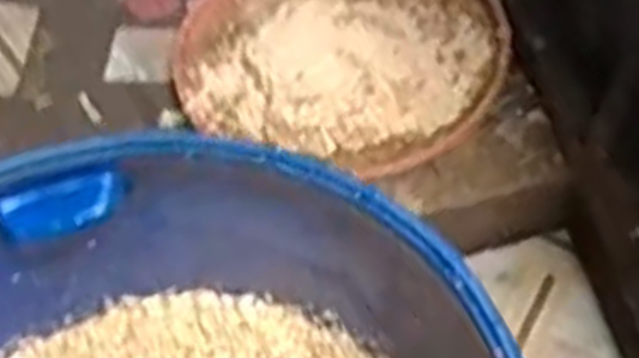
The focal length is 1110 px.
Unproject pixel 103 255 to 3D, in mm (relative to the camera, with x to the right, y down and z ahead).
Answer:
(-195, 70, 1017)

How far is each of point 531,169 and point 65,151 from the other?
668 mm

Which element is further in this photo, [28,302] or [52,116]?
[52,116]

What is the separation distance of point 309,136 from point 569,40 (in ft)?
1.088

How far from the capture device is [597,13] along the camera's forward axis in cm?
129.6

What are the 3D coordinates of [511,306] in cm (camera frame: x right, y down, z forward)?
(23.2, 15.4, 133.4)

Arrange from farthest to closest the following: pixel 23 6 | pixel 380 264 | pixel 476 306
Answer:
1. pixel 23 6
2. pixel 380 264
3. pixel 476 306

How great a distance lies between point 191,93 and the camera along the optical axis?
1342 mm

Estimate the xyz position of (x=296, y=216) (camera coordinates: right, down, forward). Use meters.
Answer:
(-0.018, 0.030, 0.909)

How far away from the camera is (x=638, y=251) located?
114.8 cm

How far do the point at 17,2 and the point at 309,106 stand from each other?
41.7 centimetres

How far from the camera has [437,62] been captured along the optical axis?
134.7 centimetres

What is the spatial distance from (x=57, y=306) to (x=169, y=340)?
0.117 metres

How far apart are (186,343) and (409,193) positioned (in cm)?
30.0

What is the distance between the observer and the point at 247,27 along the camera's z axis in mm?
1375

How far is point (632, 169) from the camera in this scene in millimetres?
1144

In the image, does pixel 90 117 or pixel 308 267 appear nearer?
pixel 308 267

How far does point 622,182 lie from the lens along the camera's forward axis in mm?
1168

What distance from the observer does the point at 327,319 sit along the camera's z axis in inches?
44.11

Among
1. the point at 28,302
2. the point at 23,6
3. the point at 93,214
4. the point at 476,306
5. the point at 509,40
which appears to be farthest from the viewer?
the point at 23,6

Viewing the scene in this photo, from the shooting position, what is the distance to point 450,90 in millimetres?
1321

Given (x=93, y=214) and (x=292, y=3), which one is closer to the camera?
(x=93, y=214)

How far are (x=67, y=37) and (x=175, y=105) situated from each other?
0.573 feet
